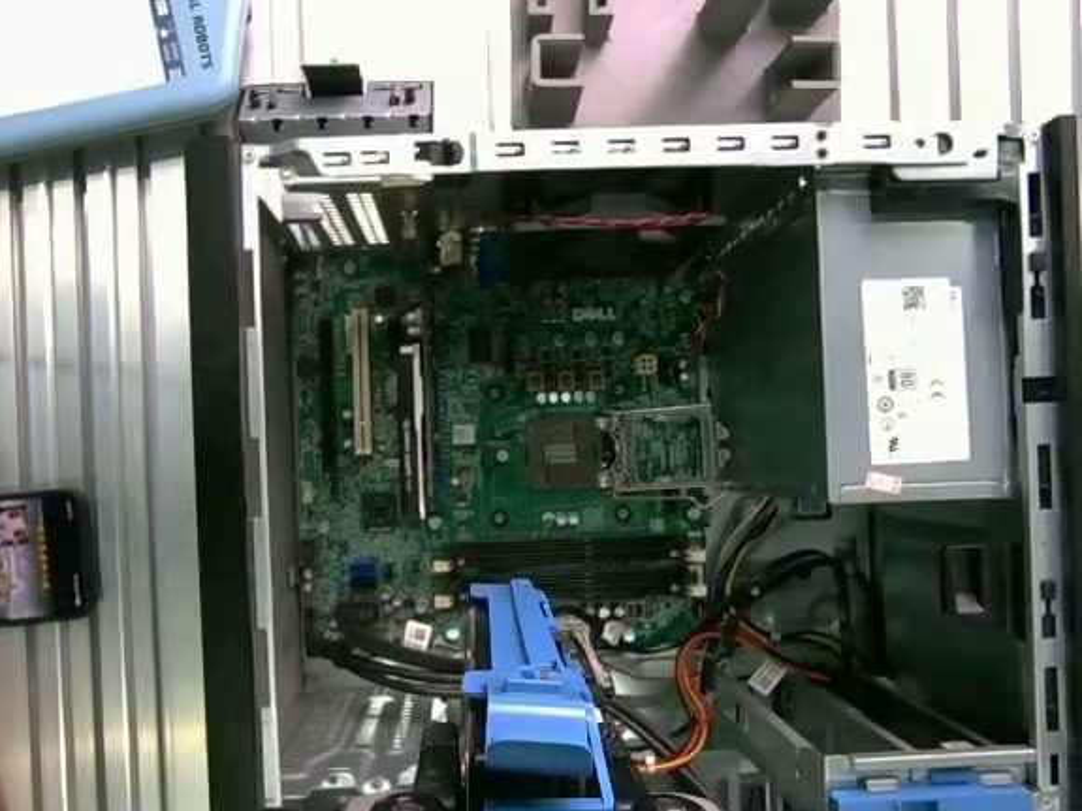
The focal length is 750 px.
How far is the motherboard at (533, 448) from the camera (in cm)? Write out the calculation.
True size ≈ 24.6 cm
Edge pixels: (298, 451), (715, 447)
Apparent size = √((715 − 298)² + (451 − 447)²) = 417 px
Depth = focal length × true size / apparent size = 750 × 24.6 / 417 = 44.2 cm
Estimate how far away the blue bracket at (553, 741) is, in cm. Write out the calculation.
True size ≈ 1.9 cm
Edge pixels: (486, 748), (598, 737)
Apparent size = √((598 − 486)² + (748 − 737)²) = 113 px
Depth = focal length × true size / apparent size = 750 × 1.9 / 113 = 12.6 cm
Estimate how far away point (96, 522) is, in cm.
46.1
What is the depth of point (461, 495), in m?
0.448
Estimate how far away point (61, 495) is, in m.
0.447
